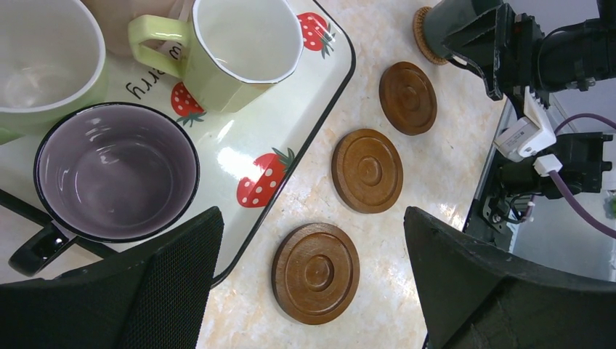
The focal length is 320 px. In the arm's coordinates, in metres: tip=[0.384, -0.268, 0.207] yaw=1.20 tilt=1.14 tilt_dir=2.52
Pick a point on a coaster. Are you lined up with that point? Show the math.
Coaster: at (315, 269)
Where the gripper would land, going straight down: (224, 228)
Gap right in the image ≈ 0.104 m
Gap up in the image ≈ -0.043 m
Image right, in the arm's axes = (cos(yaw), sin(yaw)) = (cos(1.20), sin(1.20)) = (0.362, 0.932)
Image up, in the arm's axes = (-sin(yaw), cos(yaw)) = (-0.932, 0.362)
Move = gap right × image right + gap up × image up = 0.104 × (0.362, 0.932) + (-0.043) × (-0.932, 0.362) = (0.078, 0.081) m
New position = tip + move = (0.384, -0.268) + (0.078, 0.081) = (0.462, -0.187) m
Length of the move = √(0.078² + 0.081²) = 0.112 m
Lined up (within 0.02 m)? 0.112 ≥ 0.02, so no
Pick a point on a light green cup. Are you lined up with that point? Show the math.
Light green cup: at (240, 39)
Where the gripper would land, going straight down: (224, 228)
Gap right in the image ≈ -0.011 m (measured in the arm's xy plane; from this camera angle, the point appears right of the landing spot)
Gap up in the image ≈ 0.165 m
Image right, in the arm's axes = (cos(yaw), sin(yaw)) = (cos(1.20), sin(1.20)) = (0.362, 0.932)
Image up, in the arm's axes = (-sin(yaw), cos(yaw)) = (-0.932, 0.362)
Move = gap right × image right + gap up × image up = -0.011 × (0.362, 0.932) + 0.165 × (-0.932, 0.362) = (-0.158, 0.049) m
New position = tip + move = (0.384, -0.268) + (-0.158, 0.049) = (0.226, -0.219) m
Length of the move = √((-0.158)² + 0.049²) = 0.165 m
Lined up (within 0.02 m)? 0.165 ≥ 0.02, so no
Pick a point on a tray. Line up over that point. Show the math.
Tray: at (259, 136)
Where the gripper would land, going straight down: (224, 228)
Gap right in the image ≈ 0.030 m
Gap up in the image ≈ 0.099 m
Image right, in the arm's axes = (cos(yaw), sin(yaw)) = (cos(1.20), sin(1.20)) = (0.362, 0.932)
Image up, in the arm's axes = (-sin(yaw), cos(yaw)) = (-0.932, 0.362)
Move = gap right × image right + gap up × image up = 0.030 × (0.362, 0.932) + 0.099 × (-0.932, 0.362) = (-0.081, 0.064) m
New position = tip + move = (0.384, -0.268) + (-0.081, 0.064) = (0.303, -0.204) m
Length of the move = √((-0.081)² + 0.064²) = 0.103 m
Lined up to begin with (within 0.02 m)? 0.103 ≥ 0.02, so no
